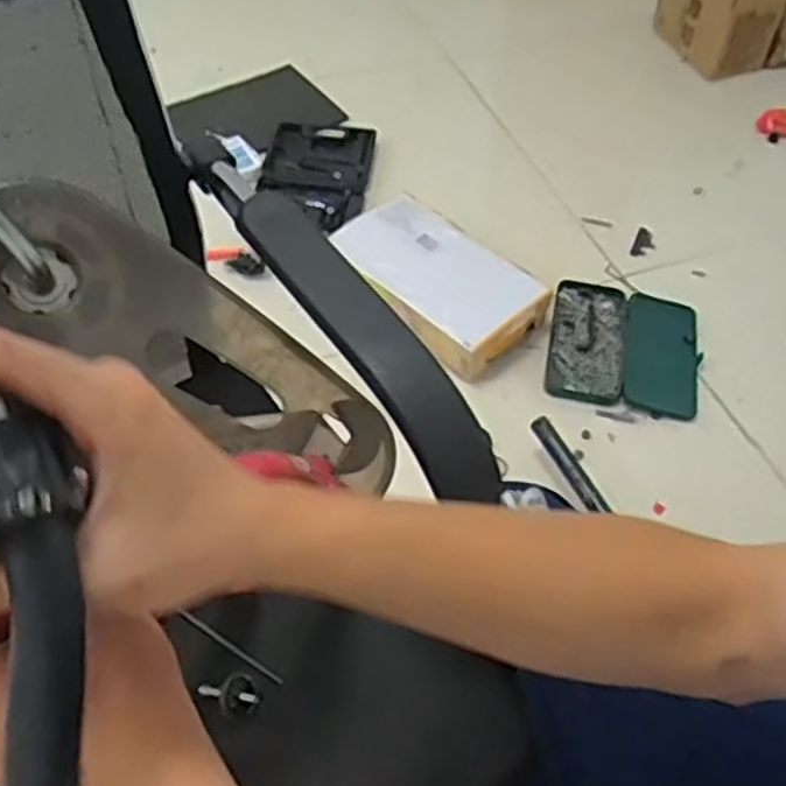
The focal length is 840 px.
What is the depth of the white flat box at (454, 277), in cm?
140.4
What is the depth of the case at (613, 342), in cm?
140.2
